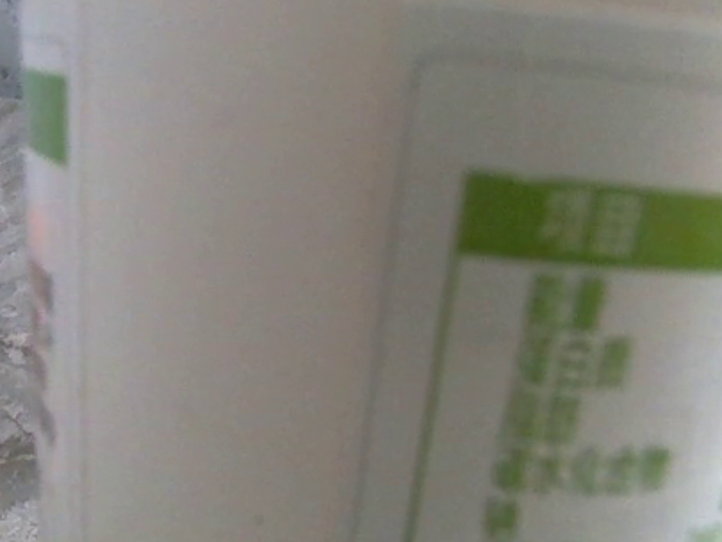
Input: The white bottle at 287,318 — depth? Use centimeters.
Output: Depth: 4.2 centimeters.
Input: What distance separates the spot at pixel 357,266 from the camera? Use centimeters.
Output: The camera is 4.2 centimeters from the spot at pixel 357,266.
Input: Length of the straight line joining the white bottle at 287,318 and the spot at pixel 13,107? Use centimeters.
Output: Around 73.6 centimeters.
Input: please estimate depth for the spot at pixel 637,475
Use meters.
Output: It's 0.045 meters away.
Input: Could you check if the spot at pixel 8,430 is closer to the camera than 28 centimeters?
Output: No.
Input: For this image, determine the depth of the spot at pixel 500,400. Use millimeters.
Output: Its depth is about 43 millimeters.
